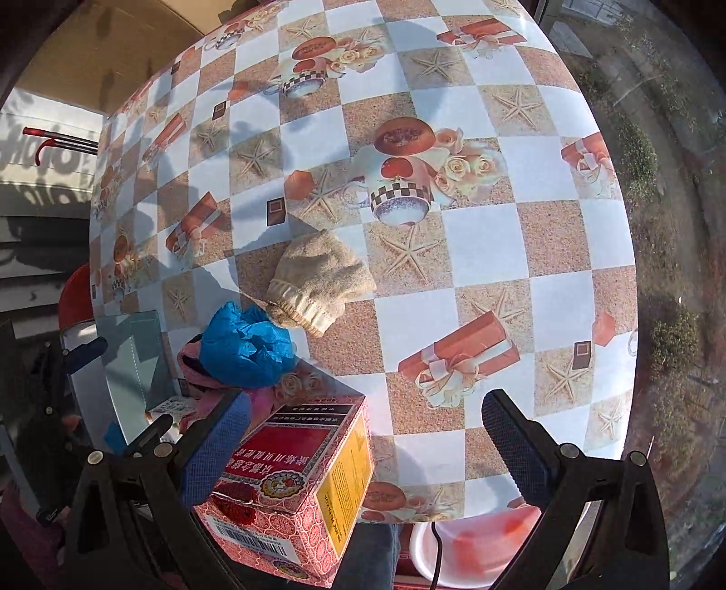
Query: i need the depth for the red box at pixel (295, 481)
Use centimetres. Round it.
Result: I'd estimate 13 cm.
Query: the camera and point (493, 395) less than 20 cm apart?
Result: Yes
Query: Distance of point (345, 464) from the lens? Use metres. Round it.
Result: About 0.17 m.
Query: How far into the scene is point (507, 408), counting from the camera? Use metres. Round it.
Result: That's 0.09 m.
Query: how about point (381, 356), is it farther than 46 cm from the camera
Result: No
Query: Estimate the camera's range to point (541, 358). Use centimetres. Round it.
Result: I'd estimate 21 cm.
